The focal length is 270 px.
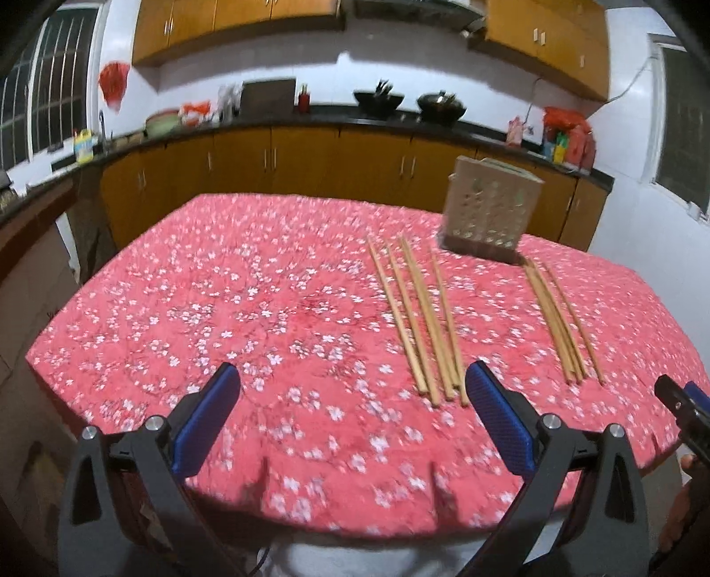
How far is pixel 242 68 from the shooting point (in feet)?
4.558

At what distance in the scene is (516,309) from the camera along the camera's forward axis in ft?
0.942

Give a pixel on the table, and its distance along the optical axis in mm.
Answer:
(222, 289), 275 mm

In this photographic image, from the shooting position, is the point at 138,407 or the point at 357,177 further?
the point at 357,177

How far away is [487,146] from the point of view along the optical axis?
1.219 meters

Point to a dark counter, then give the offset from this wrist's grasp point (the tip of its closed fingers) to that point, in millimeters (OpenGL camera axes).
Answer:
(311, 120), offset (-222, 916, -1083)

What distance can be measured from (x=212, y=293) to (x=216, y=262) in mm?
66

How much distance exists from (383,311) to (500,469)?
0.600 ft

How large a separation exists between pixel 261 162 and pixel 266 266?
130.6cm

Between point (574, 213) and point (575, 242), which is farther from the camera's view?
point (575, 242)

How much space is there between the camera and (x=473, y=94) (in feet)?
4.729

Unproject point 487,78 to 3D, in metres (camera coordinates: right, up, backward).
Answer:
(0.969, 1.527, -1.349)

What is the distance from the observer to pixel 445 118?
1.340 m

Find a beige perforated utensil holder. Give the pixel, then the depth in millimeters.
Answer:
(491, 209), 339 millimeters

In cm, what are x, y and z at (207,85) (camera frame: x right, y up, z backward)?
(-114.0, 158.9, -144.1)

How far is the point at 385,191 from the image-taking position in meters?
1.431

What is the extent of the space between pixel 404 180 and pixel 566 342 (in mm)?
1319

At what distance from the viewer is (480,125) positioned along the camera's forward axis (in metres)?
1.573

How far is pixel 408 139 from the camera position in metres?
1.244

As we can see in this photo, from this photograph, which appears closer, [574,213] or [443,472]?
[443,472]
